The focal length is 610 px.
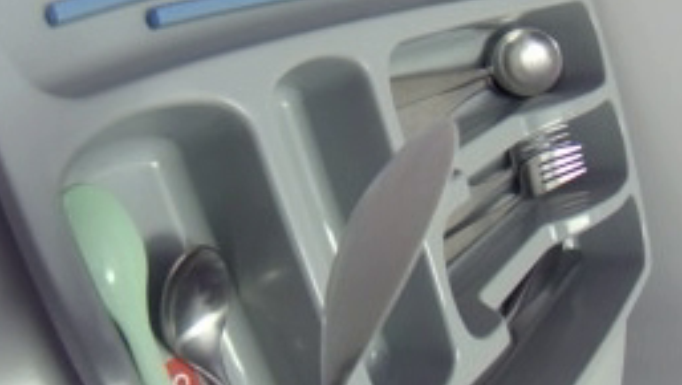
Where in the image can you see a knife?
(383, 250)

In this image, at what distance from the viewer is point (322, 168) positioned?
0.217 metres

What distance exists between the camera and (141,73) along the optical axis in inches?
7.19

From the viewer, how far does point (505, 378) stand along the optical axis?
28.8 centimetres

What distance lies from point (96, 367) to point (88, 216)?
0.136 feet

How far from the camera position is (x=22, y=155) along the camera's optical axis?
0.125 metres

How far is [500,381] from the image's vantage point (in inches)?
11.29

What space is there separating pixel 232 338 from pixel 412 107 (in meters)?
0.148

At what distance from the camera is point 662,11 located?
0.514 m

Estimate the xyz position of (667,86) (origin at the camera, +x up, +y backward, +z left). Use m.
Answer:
(0.115, -0.540, -0.326)

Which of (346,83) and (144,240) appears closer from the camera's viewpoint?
(144,240)

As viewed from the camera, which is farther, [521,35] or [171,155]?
[521,35]

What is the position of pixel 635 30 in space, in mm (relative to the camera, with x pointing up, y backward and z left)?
(169, -539, -291)

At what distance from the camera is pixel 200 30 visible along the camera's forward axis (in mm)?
201

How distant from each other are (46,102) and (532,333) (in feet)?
0.910

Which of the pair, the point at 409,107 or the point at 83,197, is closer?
the point at 83,197

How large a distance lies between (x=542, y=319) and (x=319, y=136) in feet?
0.632

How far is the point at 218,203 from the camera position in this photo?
182 millimetres
